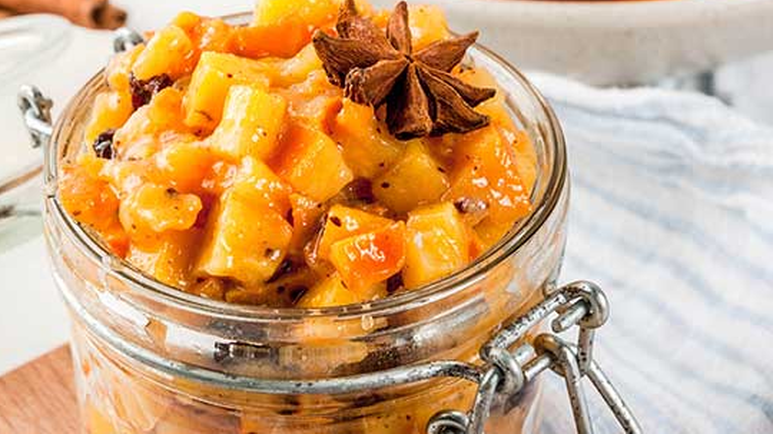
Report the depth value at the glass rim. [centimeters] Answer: 30.1 centimeters
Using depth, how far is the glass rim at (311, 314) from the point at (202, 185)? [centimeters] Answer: 2.9 centimeters
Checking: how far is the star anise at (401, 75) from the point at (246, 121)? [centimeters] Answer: 3.0 centimeters
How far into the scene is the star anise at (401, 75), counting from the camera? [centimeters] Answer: 32.7 centimeters
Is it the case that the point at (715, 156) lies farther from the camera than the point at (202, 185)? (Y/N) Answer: Y
